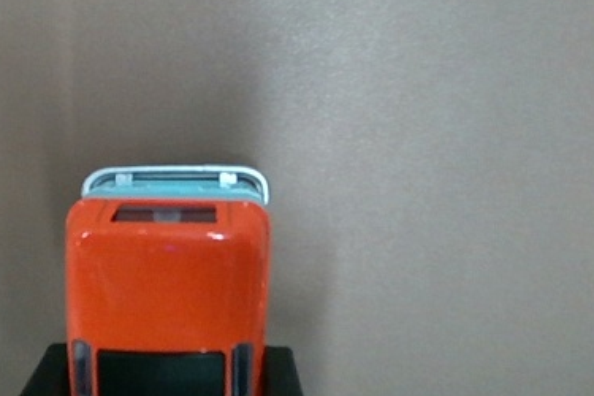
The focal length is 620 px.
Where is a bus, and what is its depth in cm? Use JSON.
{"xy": [167, 239], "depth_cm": 12.8}
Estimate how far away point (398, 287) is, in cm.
18.6
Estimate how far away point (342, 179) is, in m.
0.181
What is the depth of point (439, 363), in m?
0.189
